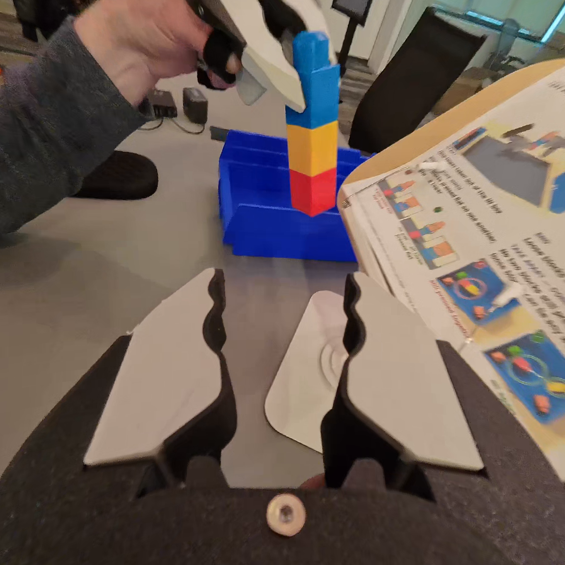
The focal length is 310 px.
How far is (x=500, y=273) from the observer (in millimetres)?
219

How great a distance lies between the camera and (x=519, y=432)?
6.4 cm

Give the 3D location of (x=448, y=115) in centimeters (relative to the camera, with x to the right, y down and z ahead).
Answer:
(17.2, -17.1, 33.3)

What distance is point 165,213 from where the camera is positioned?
515mm

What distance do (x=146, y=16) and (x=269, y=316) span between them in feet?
1.042

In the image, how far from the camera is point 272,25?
0.883 feet

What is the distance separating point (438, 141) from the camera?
0.319 meters

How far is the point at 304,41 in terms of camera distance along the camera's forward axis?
0.231m

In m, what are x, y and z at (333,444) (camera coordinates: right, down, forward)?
(0.051, 0.165, 0.306)

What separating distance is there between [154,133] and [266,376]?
2.169 ft

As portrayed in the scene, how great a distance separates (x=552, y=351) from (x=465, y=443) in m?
0.168

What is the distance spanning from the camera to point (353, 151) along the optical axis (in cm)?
60.1

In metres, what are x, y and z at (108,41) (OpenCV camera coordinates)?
(-0.152, -0.208, 0.285)

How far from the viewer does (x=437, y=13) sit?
118.5cm

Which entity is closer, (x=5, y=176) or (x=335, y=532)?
(x=335, y=532)

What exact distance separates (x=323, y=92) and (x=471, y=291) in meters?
0.185

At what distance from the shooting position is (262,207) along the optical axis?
41.4 cm

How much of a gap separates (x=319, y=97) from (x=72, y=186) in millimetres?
294

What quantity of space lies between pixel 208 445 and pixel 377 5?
577.6 centimetres
